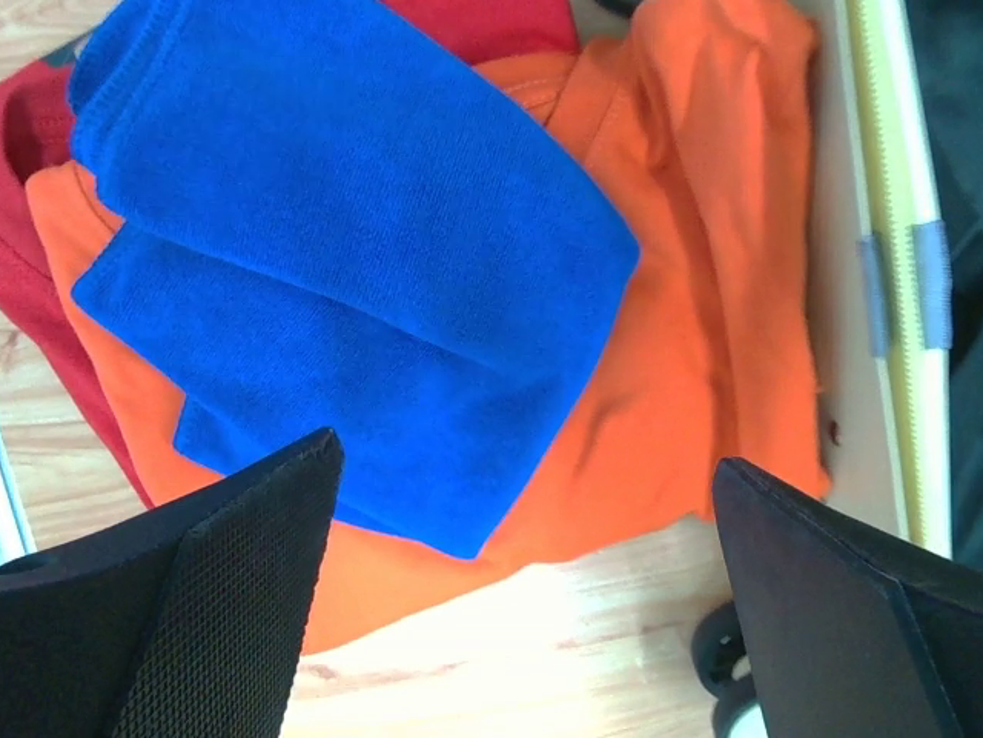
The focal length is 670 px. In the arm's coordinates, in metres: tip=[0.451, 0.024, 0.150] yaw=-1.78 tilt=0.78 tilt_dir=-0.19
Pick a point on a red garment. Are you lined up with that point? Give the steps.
Red garment: at (3, 134)
Spot straight below the gripper: (532, 406)
Gap right in the image ≈ -0.189 m
Gap up in the image ≈ 0.092 m
Image right, in the arm's axes = (cos(yaw), sin(yaw)) = (cos(-1.78), sin(-1.78)) = (-0.208, -0.978)
Image up, in the arm's axes = (-sin(yaw), cos(yaw)) = (0.978, -0.208)
Move = gap right · image right + gap up · image up = -0.189 · (-0.208, -0.978) + 0.092 · (0.978, -0.208) = (0.129, 0.166) m
Target = tip + move = (0.451, 0.024) + (0.129, 0.166) = (0.580, 0.190) m
Distance to move = √(0.129² + 0.166²) = 0.210 m
Lined up (within 0.02 m)? 0.210 ≥ 0.02, so no
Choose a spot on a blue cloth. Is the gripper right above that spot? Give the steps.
Blue cloth: at (361, 269)
Spot straight below the gripper: (532, 406)
Gap right in the image ≈ -0.053 m
Gap up in the image ≈ 0.045 m
Image right, in the arm's axes = (cos(yaw), sin(yaw)) = (cos(-1.78), sin(-1.78)) = (-0.208, -0.978)
Image up, in the arm's axes = (-sin(yaw), cos(yaw)) = (0.978, -0.208)
Move = gap right · image right + gap up · image up = -0.053 · (-0.208, -0.978) + 0.045 · (0.978, -0.208) = (0.055, 0.042) m
Target = tip + move = (0.451, 0.024) + (0.055, 0.042) = (0.506, 0.066) m
Distance to move = √(0.055² + 0.042²) = 0.069 m
Lined up (within 0.02 m)? 0.069 ≥ 0.02, so no
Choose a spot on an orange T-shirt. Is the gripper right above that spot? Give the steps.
Orange T-shirt: at (673, 108)
Spot straight below the gripper: (532, 406)
Gap right in the image ≈ 0.043 m
Gap up in the image ≈ 0.097 m
Image right, in the arm's axes = (cos(yaw), sin(yaw)) = (cos(-1.78), sin(-1.78)) = (-0.208, -0.978)
Image up, in the arm's axes = (-sin(yaw), cos(yaw)) = (0.978, -0.208)
Move = gap right · image right + gap up · image up = 0.043 · (-0.208, -0.978) + 0.097 · (0.978, -0.208) = (0.086, -0.062) m
Target = tip + move = (0.451, 0.024) + (0.086, -0.062) = (0.537, -0.038) m
Distance to move = √(0.086² + (-0.062)²) = 0.106 m
Lined up (within 0.02 m)? 0.106 ≥ 0.02, so no
